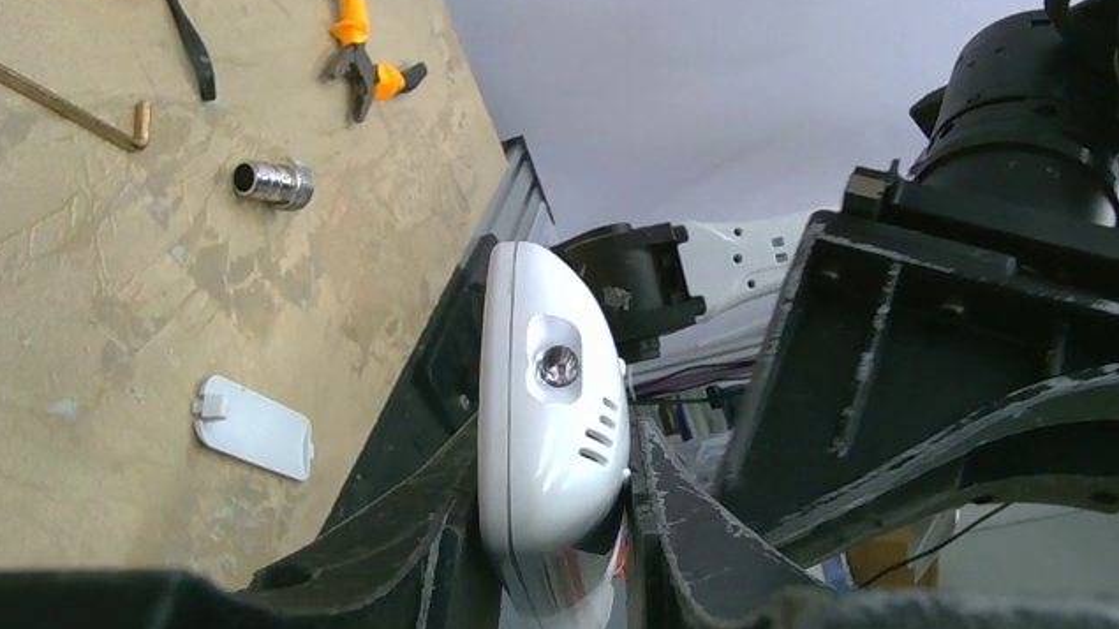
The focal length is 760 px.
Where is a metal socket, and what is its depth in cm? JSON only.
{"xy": [277, 184], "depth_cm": 31.9}
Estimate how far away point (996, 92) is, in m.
0.23
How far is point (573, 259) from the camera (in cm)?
46.4
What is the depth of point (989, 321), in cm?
18.2
